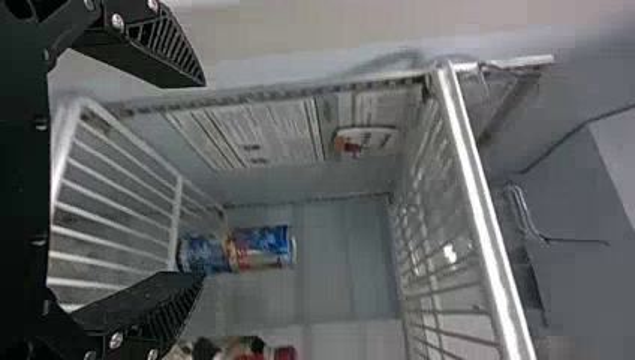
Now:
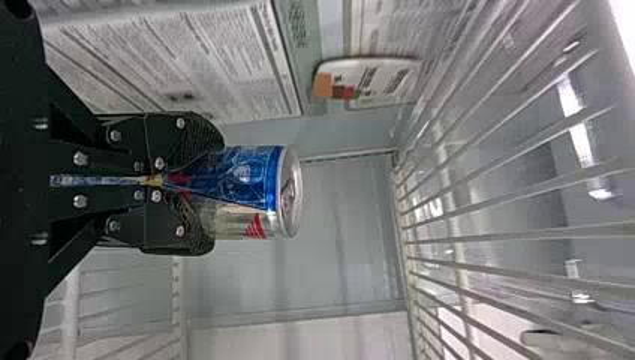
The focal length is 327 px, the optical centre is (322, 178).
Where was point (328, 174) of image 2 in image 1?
[341, 209]
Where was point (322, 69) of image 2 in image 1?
[339, 133]
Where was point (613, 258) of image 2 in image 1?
[556, 272]
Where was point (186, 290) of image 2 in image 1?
[226, 298]
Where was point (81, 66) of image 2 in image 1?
[204, 129]
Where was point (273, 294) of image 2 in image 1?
[295, 303]
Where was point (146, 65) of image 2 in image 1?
[238, 129]
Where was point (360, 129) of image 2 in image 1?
[364, 173]
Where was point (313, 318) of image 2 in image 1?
[327, 323]
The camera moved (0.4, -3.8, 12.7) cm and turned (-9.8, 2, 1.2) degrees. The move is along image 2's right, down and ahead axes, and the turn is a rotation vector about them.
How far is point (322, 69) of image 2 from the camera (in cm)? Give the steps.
Same point in image 1: (339, 133)
Lens distortion: small
Corrected for the turn = (339, 133) rotated by (9.8, -2, -1.2) degrees = (326, 74)
Parallax in y = 74 - 69 = 5 px, too small to triangulate
Depth: about 20.1 cm
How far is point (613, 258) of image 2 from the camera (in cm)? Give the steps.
Same point in image 1: (556, 272)
Lens distortion: small
Corrected for the turn = (556, 272) rotated by (9.8, -2, -1.2) degrees = (533, 208)
Parallax in x = 533 - 613 = -80 px
Pixels from centre = 533 - 322 = 211 px
Depth = (focal length * move right - pixels from centre * move ahead) / parallax = (327 * 0.4 - 211 * 12.7) / (-80) = (130.8 - 2679.7) / (-80) = -2548.9 / (-80) = 31.9 cm
